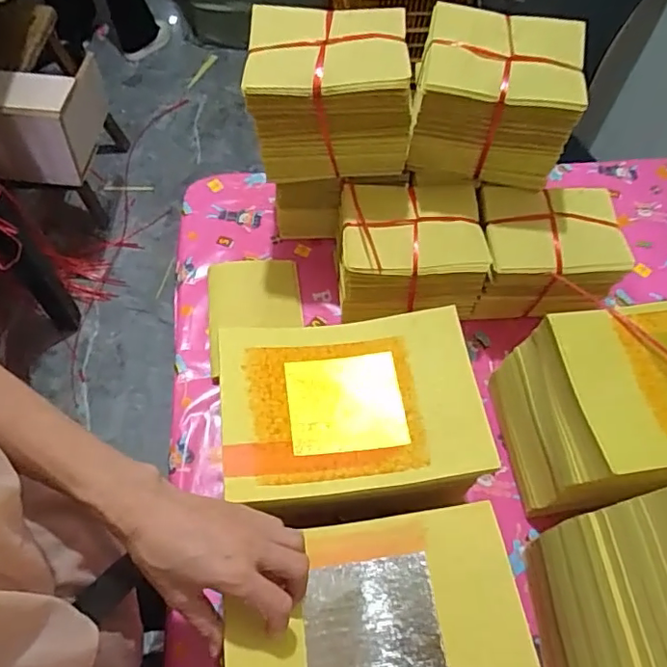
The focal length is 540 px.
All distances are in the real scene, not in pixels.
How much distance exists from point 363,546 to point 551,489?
0.21 m

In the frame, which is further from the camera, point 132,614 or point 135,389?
point 135,389

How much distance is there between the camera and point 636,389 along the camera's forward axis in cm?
50.1

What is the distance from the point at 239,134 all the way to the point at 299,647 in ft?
5.89

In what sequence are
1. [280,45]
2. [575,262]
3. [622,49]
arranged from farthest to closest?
[622,49]
[575,262]
[280,45]

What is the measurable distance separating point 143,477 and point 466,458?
25.6 centimetres

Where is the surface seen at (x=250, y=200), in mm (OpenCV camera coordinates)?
(-120, -191, 784)

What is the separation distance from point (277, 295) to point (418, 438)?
30.9 centimetres

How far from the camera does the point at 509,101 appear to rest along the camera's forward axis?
1.736ft

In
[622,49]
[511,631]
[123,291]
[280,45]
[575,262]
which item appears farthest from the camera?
[123,291]

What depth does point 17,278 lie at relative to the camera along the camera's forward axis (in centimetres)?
141.2

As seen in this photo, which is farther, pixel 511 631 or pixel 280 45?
pixel 280 45

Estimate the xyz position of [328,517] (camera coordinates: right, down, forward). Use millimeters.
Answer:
(-5, 158, 469)

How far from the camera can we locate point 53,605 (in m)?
0.27

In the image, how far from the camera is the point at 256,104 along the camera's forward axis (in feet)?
1.78

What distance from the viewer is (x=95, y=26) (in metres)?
2.11

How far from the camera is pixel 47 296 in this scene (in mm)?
1434

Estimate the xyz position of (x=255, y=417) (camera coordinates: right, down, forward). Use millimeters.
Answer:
(-67, 73, 468)

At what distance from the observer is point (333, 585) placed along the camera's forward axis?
44.1 centimetres

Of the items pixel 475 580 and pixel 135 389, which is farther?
pixel 135 389

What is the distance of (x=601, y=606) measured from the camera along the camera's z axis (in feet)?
1.37

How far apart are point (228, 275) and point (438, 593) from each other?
1.477 ft

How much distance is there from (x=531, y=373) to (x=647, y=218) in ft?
1.34
